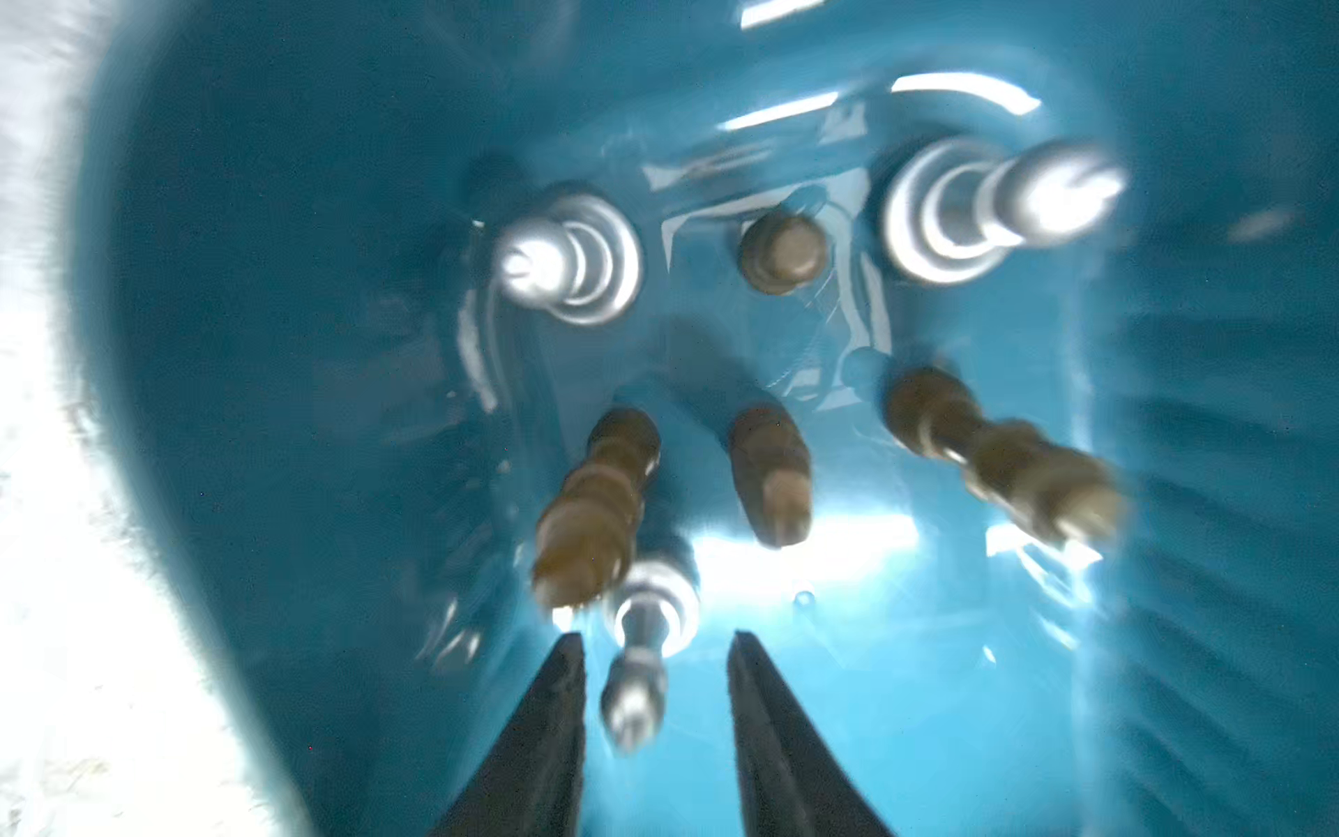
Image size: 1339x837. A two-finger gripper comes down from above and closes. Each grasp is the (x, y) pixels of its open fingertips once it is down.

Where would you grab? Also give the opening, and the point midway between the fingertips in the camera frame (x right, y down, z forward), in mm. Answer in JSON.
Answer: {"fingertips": [[895, 504], [1028, 344]], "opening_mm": 37, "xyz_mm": [58, 6, 90]}

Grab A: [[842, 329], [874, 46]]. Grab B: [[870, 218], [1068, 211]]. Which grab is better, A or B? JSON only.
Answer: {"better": "B", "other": "slips"}

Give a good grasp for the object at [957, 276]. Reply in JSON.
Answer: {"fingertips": [[935, 340], [990, 54]]}

